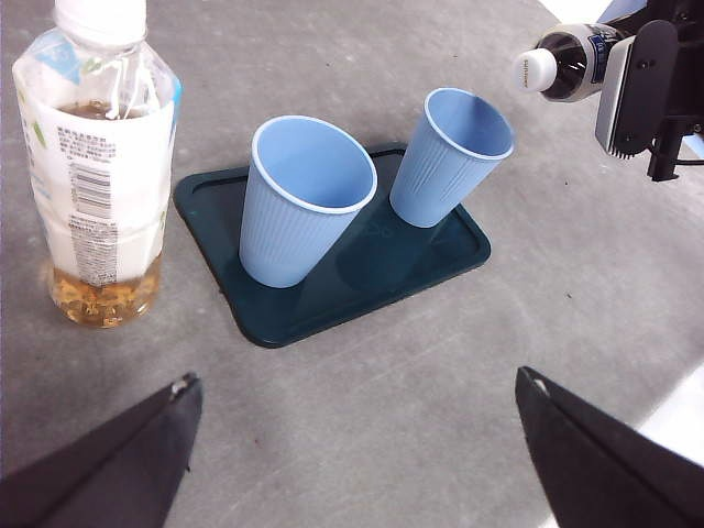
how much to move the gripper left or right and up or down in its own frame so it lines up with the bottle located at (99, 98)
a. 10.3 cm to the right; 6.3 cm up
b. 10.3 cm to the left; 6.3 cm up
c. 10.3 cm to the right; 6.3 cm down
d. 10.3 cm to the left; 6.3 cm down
b. 10.3 cm to the left; 6.3 cm up
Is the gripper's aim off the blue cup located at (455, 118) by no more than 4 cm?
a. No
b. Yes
a. No
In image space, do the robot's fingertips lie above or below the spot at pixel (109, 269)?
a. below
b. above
a. below
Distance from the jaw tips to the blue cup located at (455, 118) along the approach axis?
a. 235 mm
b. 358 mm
b. 358 mm
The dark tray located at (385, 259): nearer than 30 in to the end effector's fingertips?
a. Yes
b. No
a. Yes
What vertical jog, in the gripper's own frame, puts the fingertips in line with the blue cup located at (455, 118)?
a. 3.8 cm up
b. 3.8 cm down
a. 3.8 cm up
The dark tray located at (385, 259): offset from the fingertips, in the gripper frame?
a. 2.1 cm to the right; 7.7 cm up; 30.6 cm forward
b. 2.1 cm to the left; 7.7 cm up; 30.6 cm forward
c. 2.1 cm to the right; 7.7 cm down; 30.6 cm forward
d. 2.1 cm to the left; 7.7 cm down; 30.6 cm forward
c. 2.1 cm to the right; 7.7 cm down; 30.6 cm forward
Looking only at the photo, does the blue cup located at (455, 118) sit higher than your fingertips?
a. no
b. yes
b. yes
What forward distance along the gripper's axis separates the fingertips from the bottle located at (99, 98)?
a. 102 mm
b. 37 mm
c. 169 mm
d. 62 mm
a. 102 mm
